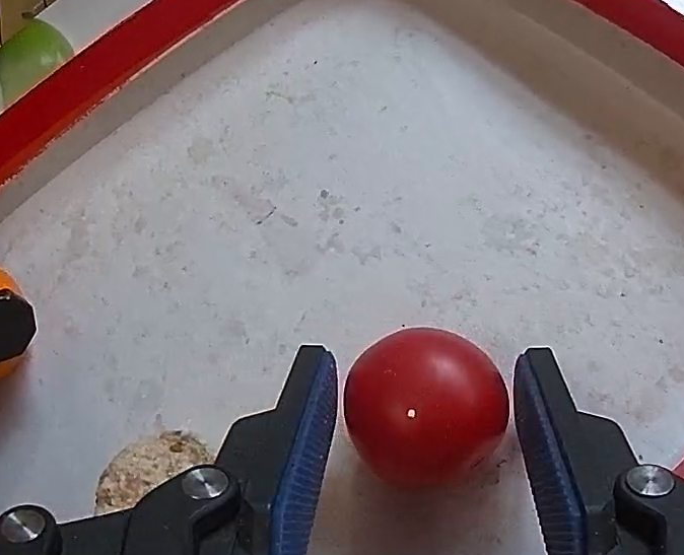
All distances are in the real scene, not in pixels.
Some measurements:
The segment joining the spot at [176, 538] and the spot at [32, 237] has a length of 16 cm.
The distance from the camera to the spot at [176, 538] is 7 cm.
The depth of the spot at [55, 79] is 19 cm.
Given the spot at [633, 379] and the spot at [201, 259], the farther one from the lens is the spot at [201, 259].
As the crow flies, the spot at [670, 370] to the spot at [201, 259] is 13 cm.
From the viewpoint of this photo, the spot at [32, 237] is 20 cm away.
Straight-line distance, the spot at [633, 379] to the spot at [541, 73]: 9 cm.
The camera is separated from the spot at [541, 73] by 17 cm.
